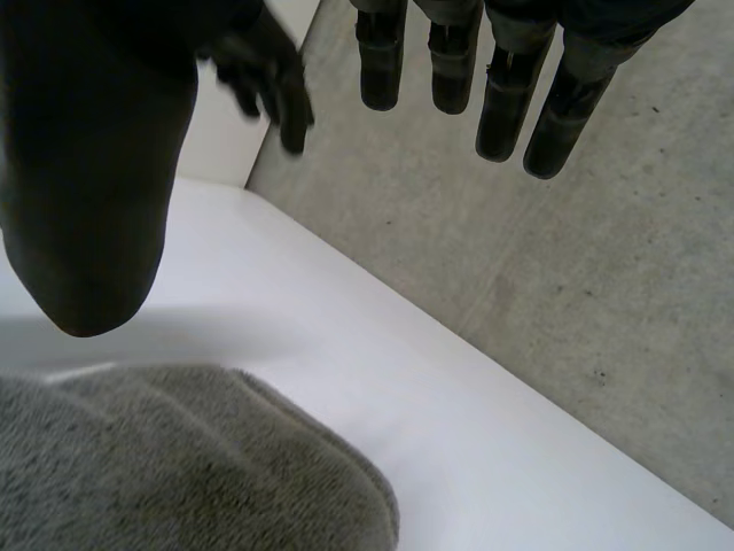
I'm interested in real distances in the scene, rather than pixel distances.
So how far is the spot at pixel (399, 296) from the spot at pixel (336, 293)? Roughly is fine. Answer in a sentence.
From the spot at pixel (399, 296) to the spot at pixel (336, 293) it is 17 centimeters.

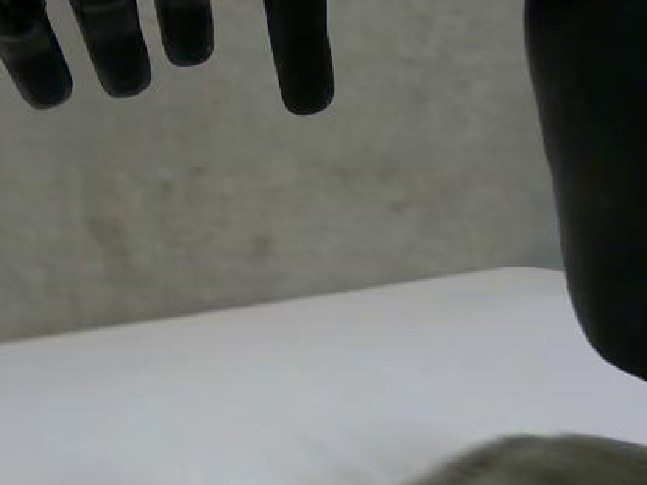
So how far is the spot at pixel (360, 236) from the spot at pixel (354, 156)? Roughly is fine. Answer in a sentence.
From the spot at pixel (360, 236) to the spot at pixel (354, 156) it is 11 centimeters.

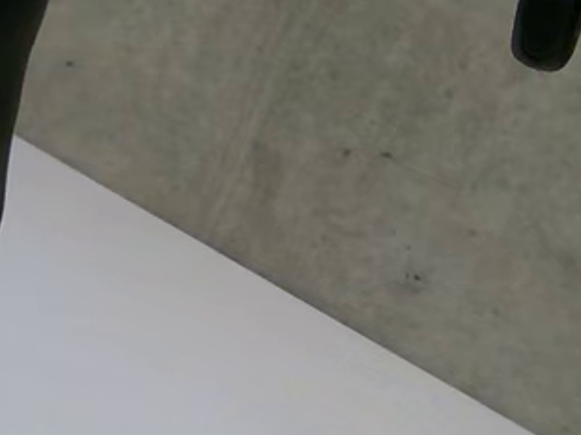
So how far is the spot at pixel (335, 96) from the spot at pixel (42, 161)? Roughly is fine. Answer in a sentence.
From the spot at pixel (335, 96) to the spot at pixel (42, 161) it is 32 centimeters.

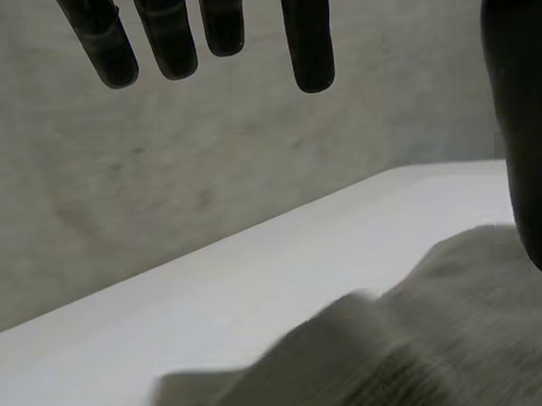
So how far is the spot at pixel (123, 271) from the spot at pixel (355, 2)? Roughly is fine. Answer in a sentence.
From the spot at pixel (123, 271) to the spot at pixel (355, 2) it is 66 centimeters.

